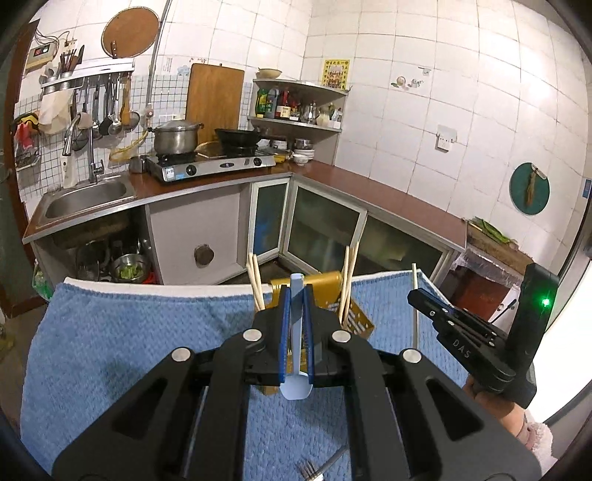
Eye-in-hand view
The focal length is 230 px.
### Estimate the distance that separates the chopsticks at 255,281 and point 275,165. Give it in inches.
About 53.6in

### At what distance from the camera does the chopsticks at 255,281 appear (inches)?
About 10.9in

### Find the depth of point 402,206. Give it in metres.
About 1.222m

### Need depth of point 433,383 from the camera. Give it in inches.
About 2.1in

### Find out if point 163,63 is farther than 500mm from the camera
Yes

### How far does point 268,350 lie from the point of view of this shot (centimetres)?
About 7.4cm

